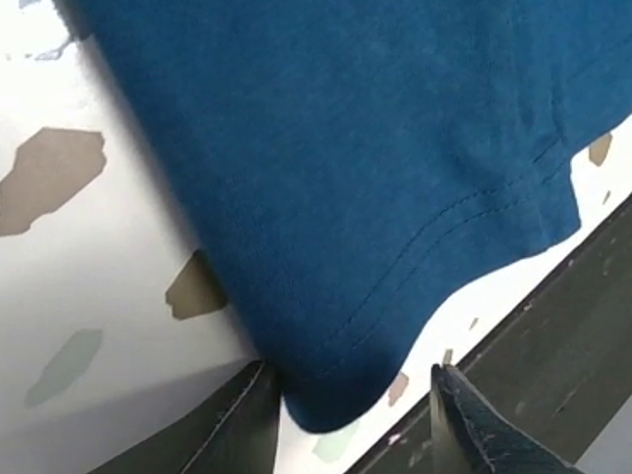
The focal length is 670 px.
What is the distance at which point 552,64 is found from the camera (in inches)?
6.72

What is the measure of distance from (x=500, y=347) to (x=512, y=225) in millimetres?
58

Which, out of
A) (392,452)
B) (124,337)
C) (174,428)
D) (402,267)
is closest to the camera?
(174,428)

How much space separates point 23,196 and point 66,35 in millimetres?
25

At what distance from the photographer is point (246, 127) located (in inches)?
4.84

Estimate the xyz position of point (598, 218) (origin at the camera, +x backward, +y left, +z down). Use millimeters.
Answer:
(-235, -103, -7)

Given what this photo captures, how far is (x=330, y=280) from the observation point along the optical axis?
144mm

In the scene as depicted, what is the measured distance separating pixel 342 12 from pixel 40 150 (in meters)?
0.060

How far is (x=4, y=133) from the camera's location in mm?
103

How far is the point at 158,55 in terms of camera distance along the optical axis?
0.110 m

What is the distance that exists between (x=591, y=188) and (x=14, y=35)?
186 millimetres

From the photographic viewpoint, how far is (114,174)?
0.115m

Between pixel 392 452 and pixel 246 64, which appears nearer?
pixel 246 64

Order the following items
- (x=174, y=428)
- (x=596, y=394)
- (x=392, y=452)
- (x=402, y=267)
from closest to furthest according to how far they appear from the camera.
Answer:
(x=174, y=428), (x=402, y=267), (x=392, y=452), (x=596, y=394)

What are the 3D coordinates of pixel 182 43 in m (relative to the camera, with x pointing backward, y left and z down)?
(-0.112, 0.021, -0.031)

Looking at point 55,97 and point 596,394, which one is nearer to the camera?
point 55,97

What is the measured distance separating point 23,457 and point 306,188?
71 mm

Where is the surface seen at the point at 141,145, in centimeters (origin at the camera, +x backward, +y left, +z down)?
(-11.7, 2.9, -1.5)

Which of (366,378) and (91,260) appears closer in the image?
(91,260)

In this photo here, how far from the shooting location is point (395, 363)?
0.165 metres

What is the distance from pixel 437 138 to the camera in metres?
0.155

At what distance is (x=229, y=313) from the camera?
14.1 centimetres

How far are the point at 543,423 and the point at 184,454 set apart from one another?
19.5 cm
